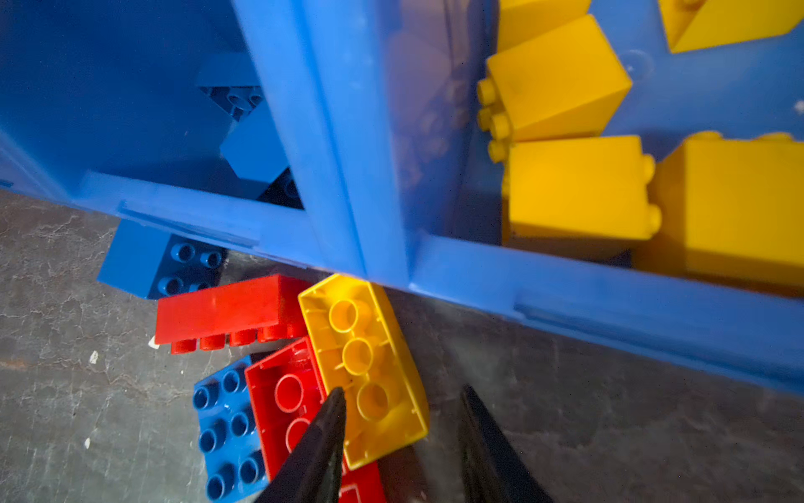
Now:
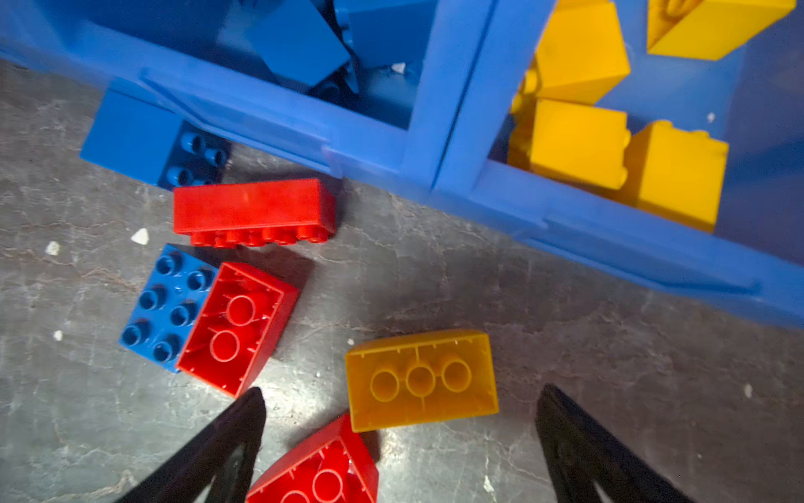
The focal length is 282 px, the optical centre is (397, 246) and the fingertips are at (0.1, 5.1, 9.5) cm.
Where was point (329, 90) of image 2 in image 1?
[291, 183]
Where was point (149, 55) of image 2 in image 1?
[124, 189]
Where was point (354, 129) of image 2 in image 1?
[281, 225]
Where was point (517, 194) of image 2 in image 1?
[474, 276]
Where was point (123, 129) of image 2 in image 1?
[128, 250]
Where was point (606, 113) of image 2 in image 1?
[607, 142]
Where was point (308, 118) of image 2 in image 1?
[242, 221]
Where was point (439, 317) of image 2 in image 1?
[441, 423]
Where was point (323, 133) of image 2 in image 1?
[254, 234]
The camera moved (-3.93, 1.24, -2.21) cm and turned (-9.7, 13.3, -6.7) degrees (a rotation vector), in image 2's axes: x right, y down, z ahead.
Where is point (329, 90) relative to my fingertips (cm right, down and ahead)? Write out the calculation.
Same point in image 1: (291, 183)
Lens distortion: small
With the camera's turn undone = (291, 183) rotated by (9.7, -13.3, 6.7) degrees = (211, 99)
Parallax in x = 211 - 329 = -118 px
Pixels from centre = 211 - 397 = -186 px
Depth = (focal length × move right - pixels from centre × move ahead) / parallax = (282 × (-3.93) - (-186) × (-2.21)) / (-118) = (-1108.26 - 411.06) / (-118) = -1519.32 / (-118) = 12.9 cm
Right of the camera ≈ -3.1 cm
Down from the camera ≈ -6.6 cm
From the fingertips = (right, down, depth) - fingertips = (-3.1, -6.6, 12.9) - (0.1, 5.1, 9.5) = (-3.2, -11.7, 3.4) cm
Would closing now pinch that exact spot? no
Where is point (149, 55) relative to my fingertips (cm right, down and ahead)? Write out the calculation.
Same point in image 1: (124, 189)
Lens distortion: small
With the camera's turn undone = (124, 189) rotated by (9.7, -13.3, 6.7) degrees = (-59, 56)
Parallax in x = -59 - 149 = -208 px
Pixels from centre = -59 - 397 = -456 px
Depth = (focal length × move right - pixels from centre × move ahead) / parallax = (282 × (-3.93) - (-456) × (-2.21)) / (-208) = (-1108.26 - 1007.76) / (-208) = -2116.02 / (-208) = 10.2 cm
Right of the camera ≈ -9.0 cm
Down from the camera ≈ -6.5 cm
From the fingertips = (right, down, depth) - fingertips = (-9.0, -6.5, 10.2) - (0.1, 5.1, 9.5) = (-9.1, -11.6, 0.7) cm
Would closing now pinch that exact spot? no
